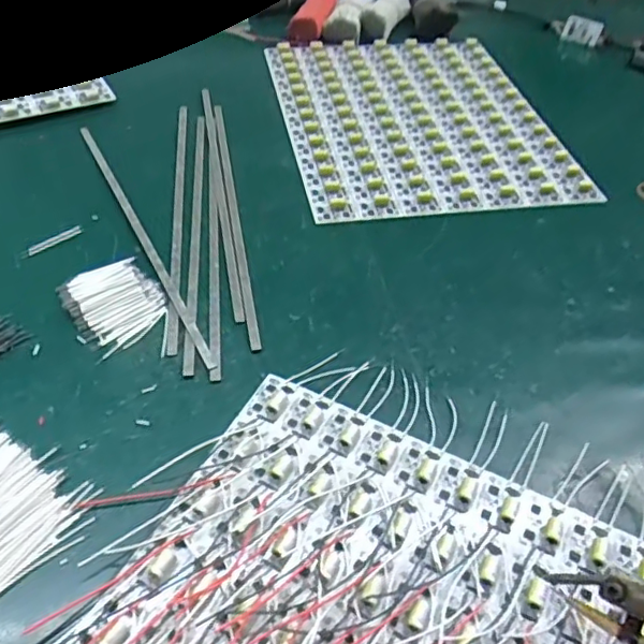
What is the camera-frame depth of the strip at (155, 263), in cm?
46.4
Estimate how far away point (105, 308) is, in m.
0.403
